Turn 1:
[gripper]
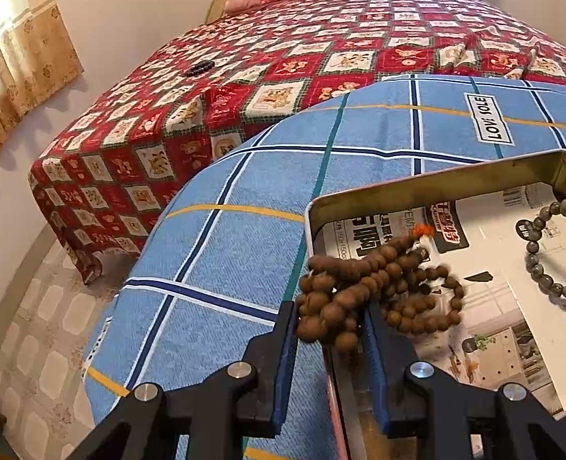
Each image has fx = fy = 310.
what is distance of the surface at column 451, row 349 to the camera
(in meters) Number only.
0.139

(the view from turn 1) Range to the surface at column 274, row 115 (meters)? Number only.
0.426

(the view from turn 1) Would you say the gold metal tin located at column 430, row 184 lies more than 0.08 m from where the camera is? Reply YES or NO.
YES

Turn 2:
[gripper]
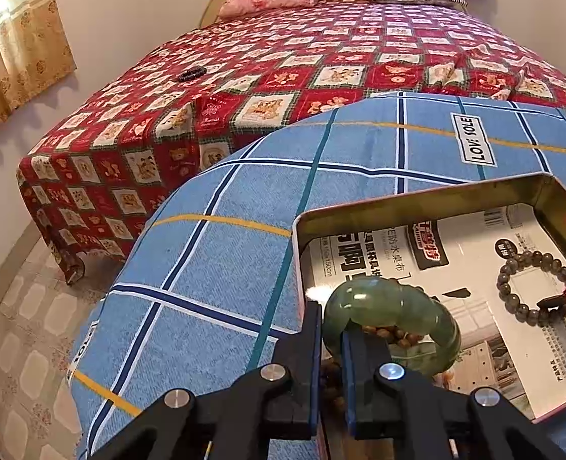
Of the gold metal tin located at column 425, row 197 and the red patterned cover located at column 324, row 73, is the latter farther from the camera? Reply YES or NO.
YES

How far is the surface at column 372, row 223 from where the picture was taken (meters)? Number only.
0.200

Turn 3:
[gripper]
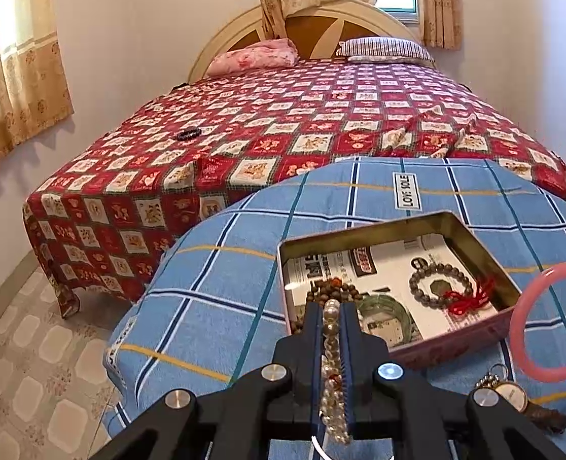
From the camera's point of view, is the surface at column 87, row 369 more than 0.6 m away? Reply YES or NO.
YES

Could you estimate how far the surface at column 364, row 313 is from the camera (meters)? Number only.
0.280

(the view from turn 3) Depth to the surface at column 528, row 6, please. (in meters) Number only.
1.230

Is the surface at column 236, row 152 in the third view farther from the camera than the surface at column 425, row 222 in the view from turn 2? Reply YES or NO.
YES

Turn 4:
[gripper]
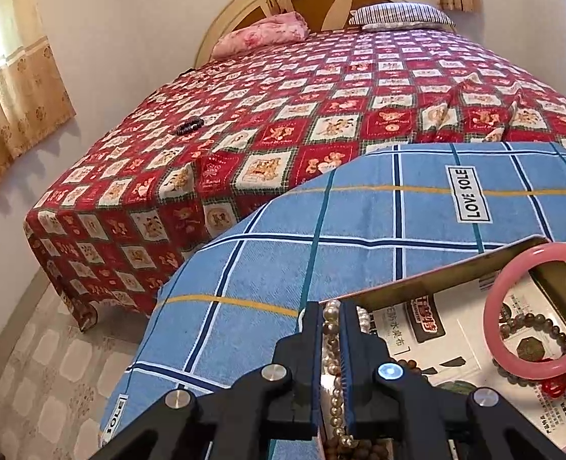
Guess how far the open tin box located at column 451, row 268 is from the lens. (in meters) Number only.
0.191

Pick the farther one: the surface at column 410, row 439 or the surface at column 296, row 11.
surface at column 296, row 11

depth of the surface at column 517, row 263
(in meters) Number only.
0.125

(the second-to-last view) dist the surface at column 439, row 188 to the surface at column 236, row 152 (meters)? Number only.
0.423

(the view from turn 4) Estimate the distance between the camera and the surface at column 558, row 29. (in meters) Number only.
1.068

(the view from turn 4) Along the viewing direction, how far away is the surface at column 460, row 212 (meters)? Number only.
0.274

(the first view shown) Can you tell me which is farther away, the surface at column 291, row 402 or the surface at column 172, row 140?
surface at column 172, row 140

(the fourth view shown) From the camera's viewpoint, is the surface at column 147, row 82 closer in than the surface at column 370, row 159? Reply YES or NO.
NO

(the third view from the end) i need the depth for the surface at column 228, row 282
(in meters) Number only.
0.208

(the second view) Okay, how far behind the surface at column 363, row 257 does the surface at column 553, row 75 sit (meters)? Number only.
0.230

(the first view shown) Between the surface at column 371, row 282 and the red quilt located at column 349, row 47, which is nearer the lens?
surface at column 371, row 282

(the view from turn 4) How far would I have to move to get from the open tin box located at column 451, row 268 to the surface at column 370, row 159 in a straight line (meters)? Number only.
0.216

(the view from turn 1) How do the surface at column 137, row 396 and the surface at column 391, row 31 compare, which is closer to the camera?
surface at column 137, row 396

